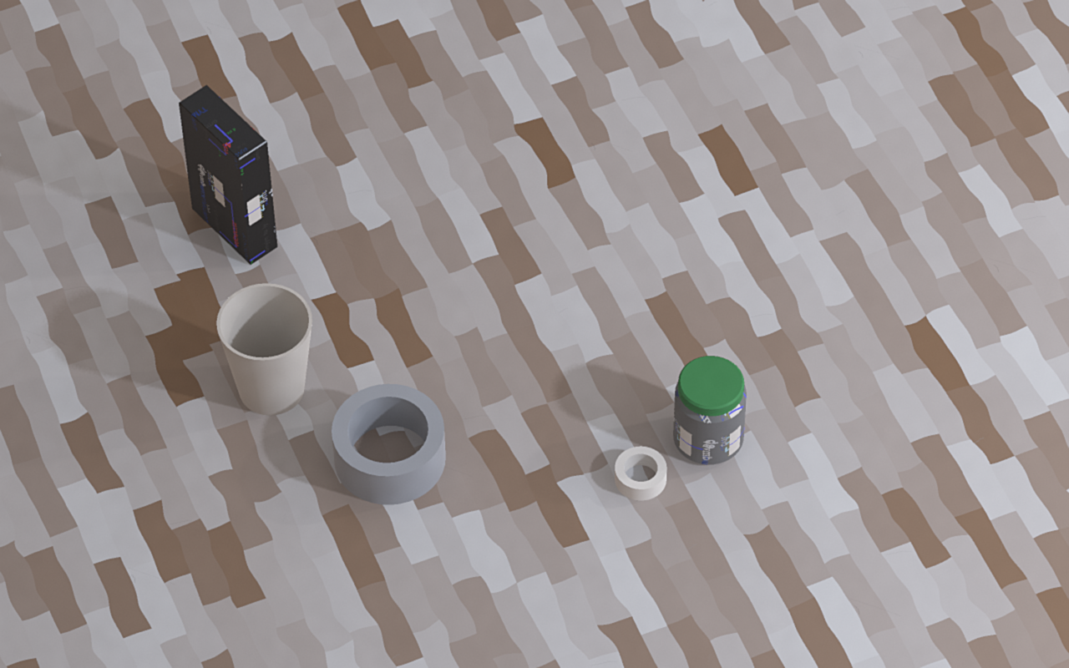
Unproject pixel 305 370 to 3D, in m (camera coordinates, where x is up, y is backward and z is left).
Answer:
(-0.035, -3.681, 0.218)

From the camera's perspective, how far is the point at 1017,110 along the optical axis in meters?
3.923

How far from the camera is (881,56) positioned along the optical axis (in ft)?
13.016

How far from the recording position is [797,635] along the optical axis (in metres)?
3.557

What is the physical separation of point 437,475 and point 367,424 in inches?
3.49

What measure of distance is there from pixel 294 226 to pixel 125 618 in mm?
477

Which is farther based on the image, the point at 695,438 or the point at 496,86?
the point at 496,86

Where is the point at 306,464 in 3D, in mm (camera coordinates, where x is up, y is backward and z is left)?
(-124, -3673, 217)

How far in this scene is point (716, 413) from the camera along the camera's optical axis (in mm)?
3600

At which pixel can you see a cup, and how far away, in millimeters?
(266,346), 3722 millimeters

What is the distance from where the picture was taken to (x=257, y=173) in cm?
371.7

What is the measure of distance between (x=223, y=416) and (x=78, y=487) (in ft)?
0.513

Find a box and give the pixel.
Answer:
(229, 174)

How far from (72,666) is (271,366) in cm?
33.6

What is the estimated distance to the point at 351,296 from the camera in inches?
149.22

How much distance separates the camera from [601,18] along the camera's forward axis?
13.123 feet

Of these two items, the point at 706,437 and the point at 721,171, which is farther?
the point at 721,171

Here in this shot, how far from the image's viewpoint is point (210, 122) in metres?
3.707

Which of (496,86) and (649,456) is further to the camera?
(496,86)
